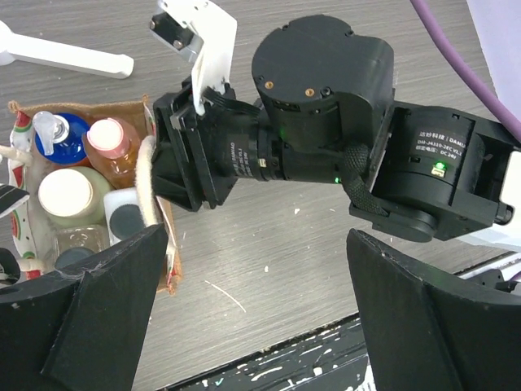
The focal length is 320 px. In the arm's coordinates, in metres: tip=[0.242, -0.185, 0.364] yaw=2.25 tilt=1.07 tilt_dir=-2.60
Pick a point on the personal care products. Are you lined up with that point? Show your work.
Personal care products: pixel (81, 195)
Where the gripper would land if lowered vertically: (203, 246)
Gap right in the image: about -0.131 m
Gap up in the image: about 0.044 m
Image right, in the arm's axes = (cos(yaw), sin(yaw)) = (cos(2.25), sin(2.25)) = (-0.628, 0.778)
Image up, in the arm's axes = (-sin(yaw), cos(yaw)) = (-0.778, -0.628)
Move = gap right * image right + gap up * image up = -0.131 * (-0.628, 0.778) + 0.044 * (-0.778, -0.628) = (0.048, -0.130) m
Target = tip + move = (0.242, -0.185) + (0.048, -0.130) = (0.290, -0.315) m
Length of the move = sqrt(0.048^2 + (-0.130)^2) = 0.139 m
Lined up (within 0.02 m)? 0.139 >= 0.02, so no
